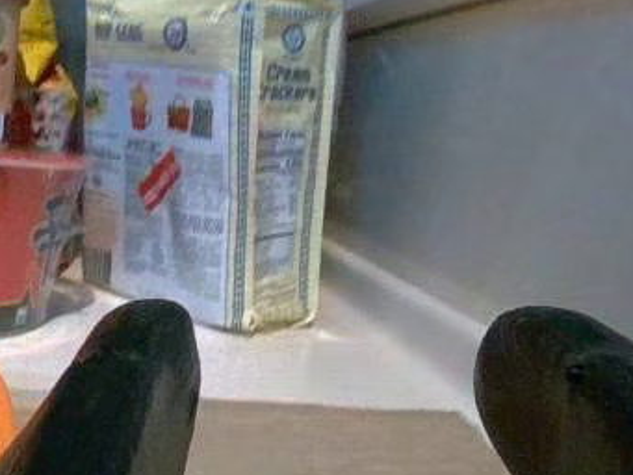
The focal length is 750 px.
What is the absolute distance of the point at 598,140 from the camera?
298mm

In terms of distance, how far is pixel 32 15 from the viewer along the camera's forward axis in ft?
1.466

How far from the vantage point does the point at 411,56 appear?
1.584ft

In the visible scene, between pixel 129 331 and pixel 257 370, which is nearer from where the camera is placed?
pixel 129 331

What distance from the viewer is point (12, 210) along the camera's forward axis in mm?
317

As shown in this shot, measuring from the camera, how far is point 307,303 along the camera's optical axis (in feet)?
1.451

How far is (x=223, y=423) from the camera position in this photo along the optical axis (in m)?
0.273

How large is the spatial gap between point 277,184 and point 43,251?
0.420 ft

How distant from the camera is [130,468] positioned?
63mm

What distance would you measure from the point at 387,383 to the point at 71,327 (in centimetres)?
15.8

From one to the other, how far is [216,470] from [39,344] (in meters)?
0.140

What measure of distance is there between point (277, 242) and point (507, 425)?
1.049 feet

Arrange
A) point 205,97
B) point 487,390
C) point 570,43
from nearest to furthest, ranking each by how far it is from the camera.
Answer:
point 487,390
point 570,43
point 205,97

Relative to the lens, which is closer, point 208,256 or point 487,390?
point 487,390

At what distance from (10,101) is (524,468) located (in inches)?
13.23

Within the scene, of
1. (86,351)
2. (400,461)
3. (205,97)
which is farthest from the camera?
(205,97)

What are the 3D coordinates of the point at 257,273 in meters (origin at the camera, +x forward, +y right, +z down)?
(0.406, -0.032, 0.020)

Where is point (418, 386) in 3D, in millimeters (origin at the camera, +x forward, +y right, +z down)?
(355, 48, 71)

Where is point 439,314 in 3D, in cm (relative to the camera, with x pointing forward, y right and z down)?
(39.3, 6.4, 4.1)

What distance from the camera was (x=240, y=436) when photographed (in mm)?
264

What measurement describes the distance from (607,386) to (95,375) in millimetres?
51

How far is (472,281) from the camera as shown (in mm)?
379

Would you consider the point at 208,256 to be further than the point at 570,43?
Yes
